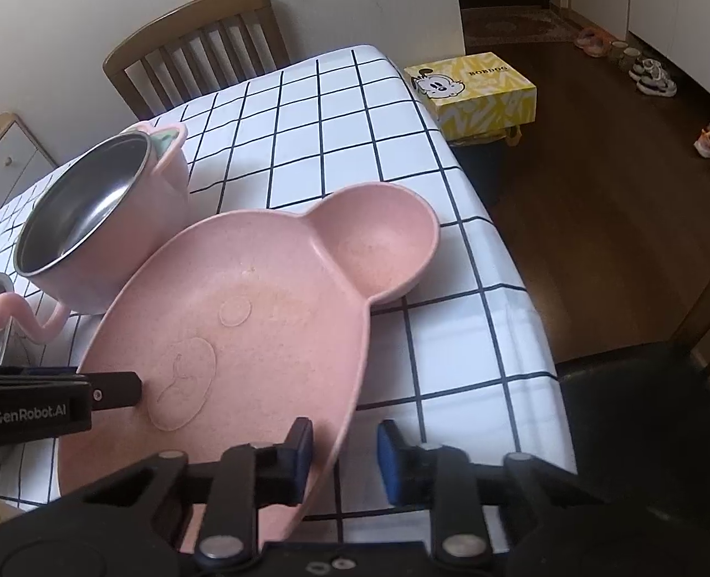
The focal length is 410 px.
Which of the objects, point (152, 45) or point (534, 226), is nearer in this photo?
point (152, 45)

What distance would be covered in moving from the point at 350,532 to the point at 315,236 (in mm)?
133

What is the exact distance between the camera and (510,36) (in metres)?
1.876

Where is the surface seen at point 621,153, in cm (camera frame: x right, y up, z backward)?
(97.7, 52.5, -123.6)

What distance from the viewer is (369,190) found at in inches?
7.58

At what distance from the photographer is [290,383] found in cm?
16.9

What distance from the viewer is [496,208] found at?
3.890ft

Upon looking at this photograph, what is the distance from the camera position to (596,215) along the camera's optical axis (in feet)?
3.614

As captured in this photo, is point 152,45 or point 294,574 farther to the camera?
point 152,45

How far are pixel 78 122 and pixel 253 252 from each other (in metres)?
1.185

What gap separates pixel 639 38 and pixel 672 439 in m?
2.159

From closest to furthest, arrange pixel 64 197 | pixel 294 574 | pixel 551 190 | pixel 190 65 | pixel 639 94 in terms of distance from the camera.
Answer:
1. pixel 294 574
2. pixel 64 197
3. pixel 190 65
4. pixel 551 190
5. pixel 639 94

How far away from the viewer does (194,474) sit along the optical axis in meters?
0.080

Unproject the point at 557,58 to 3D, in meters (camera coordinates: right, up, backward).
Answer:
(1.025, 1.202, -1.689)

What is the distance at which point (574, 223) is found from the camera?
1.100 metres

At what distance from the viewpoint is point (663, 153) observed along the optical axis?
1.202 metres

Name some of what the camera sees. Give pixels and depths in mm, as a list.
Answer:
- yellow box (470,93): 881 mm

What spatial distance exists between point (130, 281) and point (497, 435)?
0.677 feet
